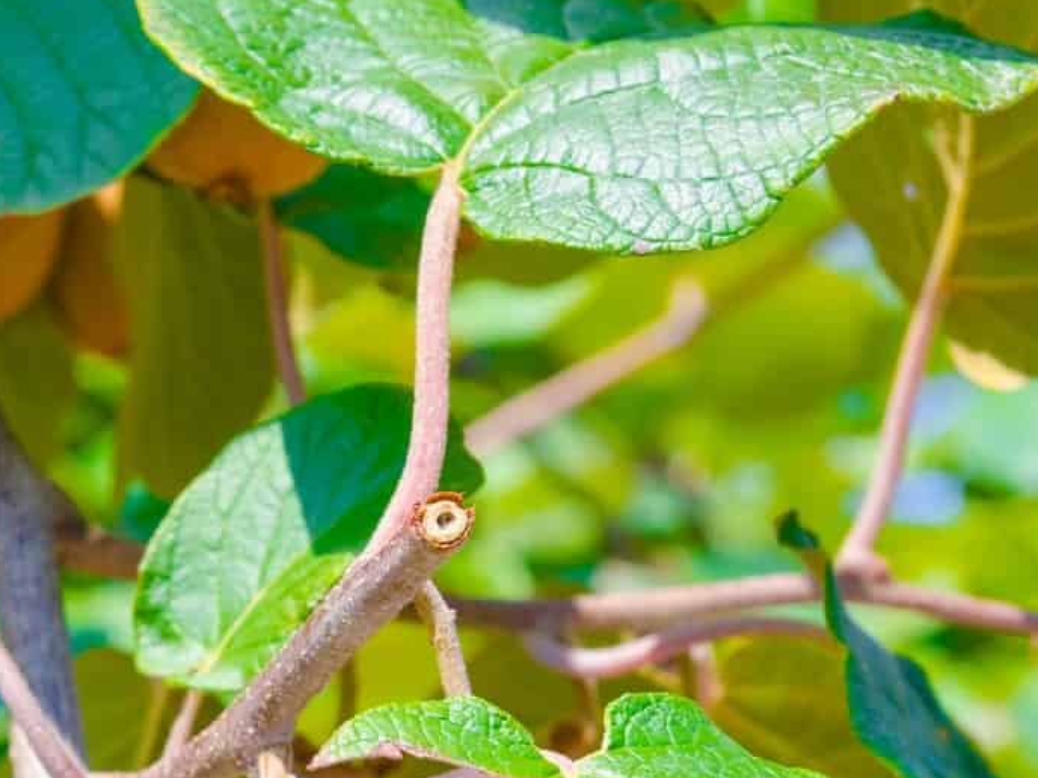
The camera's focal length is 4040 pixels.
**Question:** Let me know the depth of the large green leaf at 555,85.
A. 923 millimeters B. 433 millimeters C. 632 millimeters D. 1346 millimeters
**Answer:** C

